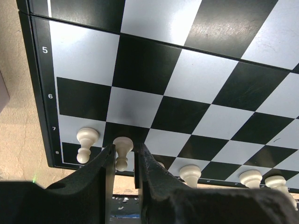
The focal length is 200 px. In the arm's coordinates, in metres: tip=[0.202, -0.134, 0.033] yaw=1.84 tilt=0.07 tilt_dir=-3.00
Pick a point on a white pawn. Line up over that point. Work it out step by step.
White pawn: at (123, 145)
Spot straight below the gripper: (128, 147)
Gap right in the picture: about -0.004 m
Gap up in the picture: about 0.000 m
Picture right, in the arm's axes = (cos(yaw), sin(yaw)) = (cos(1.84), sin(1.84)) = (-0.266, 0.964)
Picture up, in the arm's axes = (-sin(yaw), cos(yaw)) = (-0.964, -0.266)
Move = gap right * picture right + gap up * picture up = -0.004 * (-0.266, 0.964) + 0.000 * (-0.964, -0.266) = (0.001, -0.004) m
New position = tip + move = (0.202, -0.134) + (0.001, -0.004) = (0.203, -0.138) m
Distance to move = sqrt(0.001^2 + (-0.004)^2) = 0.004 m
Lined up before moving (within 0.02 m)? 0.004 < 0.02, so yes
